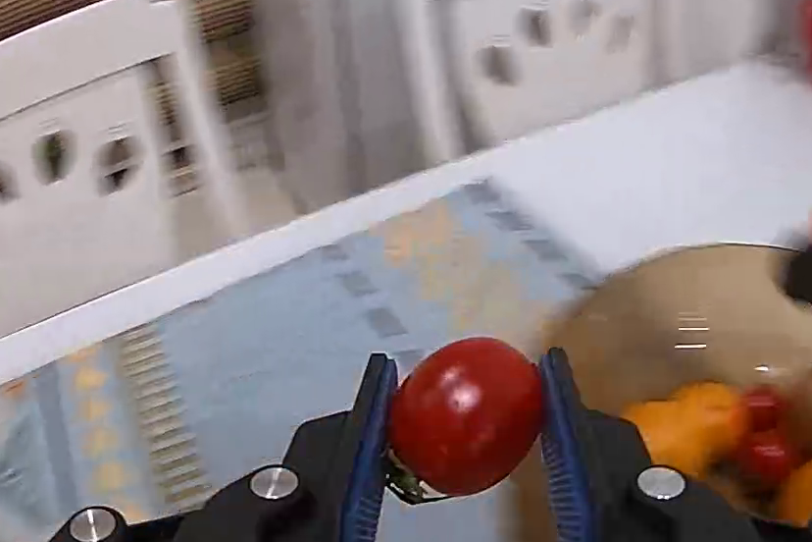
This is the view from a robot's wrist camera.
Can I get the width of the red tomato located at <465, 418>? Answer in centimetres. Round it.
The real-world width of the red tomato located at <465, 418> is close to 3 cm.

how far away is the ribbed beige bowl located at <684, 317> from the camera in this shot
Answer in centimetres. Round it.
The distance from the camera to the ribbed beige bowl located at <684, 317> is 33 cm.

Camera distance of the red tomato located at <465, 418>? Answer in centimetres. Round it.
The distance between the camera and the red tomato located at <465, 418> comes out to 10 cm.

